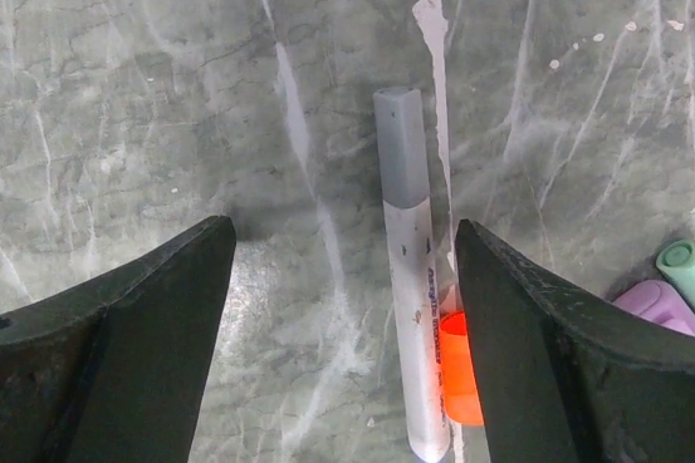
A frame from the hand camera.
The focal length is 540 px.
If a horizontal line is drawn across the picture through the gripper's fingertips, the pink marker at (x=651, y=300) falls below it.
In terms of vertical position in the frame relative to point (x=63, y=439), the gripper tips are further up.
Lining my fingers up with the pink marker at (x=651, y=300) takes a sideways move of 3 in right.
